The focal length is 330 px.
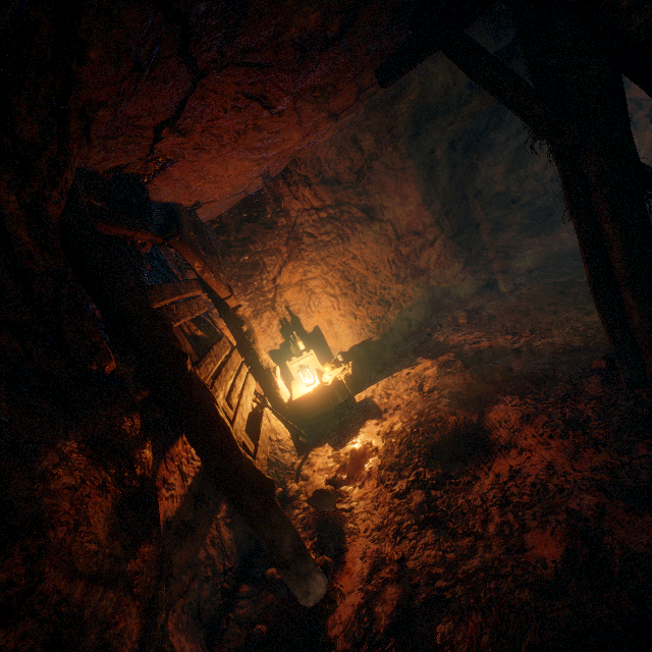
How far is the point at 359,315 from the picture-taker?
774 cm

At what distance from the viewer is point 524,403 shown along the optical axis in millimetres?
4109

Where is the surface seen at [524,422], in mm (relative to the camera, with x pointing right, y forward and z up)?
(2356, 3877, -1145)

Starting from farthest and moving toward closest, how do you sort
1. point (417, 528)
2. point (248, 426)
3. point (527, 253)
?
1. point (527, 253)
2. point (248, 426)
3. point (417, 528)

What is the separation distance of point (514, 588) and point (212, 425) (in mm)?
2617

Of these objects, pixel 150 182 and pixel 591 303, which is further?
pixel 591 303

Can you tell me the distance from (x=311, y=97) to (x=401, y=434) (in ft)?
14.4

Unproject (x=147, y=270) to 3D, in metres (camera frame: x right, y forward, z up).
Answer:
(-2.88, 5.24, 0.89)

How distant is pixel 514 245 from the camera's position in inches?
305

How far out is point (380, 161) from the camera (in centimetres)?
703

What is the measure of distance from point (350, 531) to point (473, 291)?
672cm

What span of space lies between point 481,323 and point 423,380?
92.7 inches

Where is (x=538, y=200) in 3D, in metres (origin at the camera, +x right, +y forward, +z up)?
(4.97, 7.63, 2.95)

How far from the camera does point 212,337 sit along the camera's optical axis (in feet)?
17.5

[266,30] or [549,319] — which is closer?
[266,30]

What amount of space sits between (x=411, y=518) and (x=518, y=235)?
6958 millimetres

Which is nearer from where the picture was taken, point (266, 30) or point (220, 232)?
point (266, 30)

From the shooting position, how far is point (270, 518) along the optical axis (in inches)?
114

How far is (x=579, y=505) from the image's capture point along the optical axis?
8.95ft

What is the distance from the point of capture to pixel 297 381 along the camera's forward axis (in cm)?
692

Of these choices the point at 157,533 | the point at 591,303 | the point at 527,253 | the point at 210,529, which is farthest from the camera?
the point at 527,253

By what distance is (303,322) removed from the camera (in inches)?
314

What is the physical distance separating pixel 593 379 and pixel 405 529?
2.82 meters
